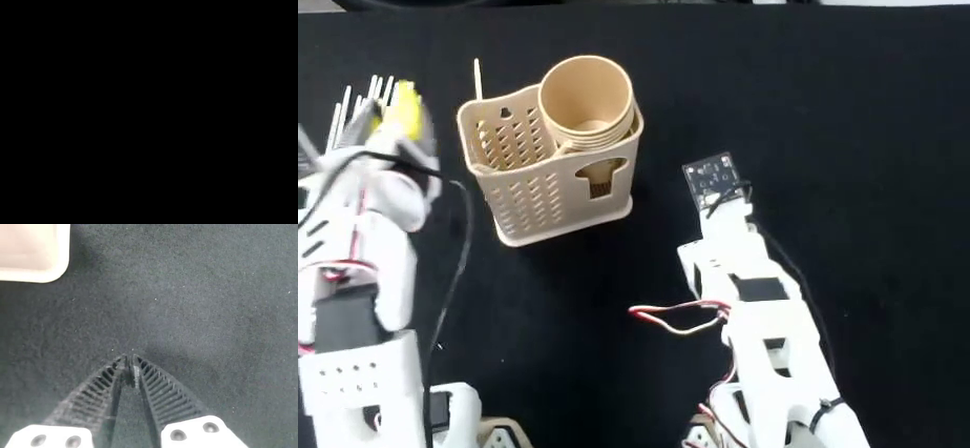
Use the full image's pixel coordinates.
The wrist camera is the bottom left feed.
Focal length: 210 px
> Can you tell if the basket at (32, 252) is more than 24 centimeters away from the camera?
nope
> Let me know the depth of the point at (95, 364). I need it in cm. A rough figure will do. Digits only.
15
> Could you estimate how far the point at (65, 319) is from the camera? I need it in cm. A rough figure will do. Digits only.
15
> checking depth order, the point at (292, 231) or the point at (89, 399) nearer the camera?
point at (89, 399)
> Quick one: depth of the point at (265, 291)? I need it in cm. A rough figure will do. Digits only.
18
> Find the depth of the point at (258, 237). I need it in cm. A rough figure will do. Digits only.
19
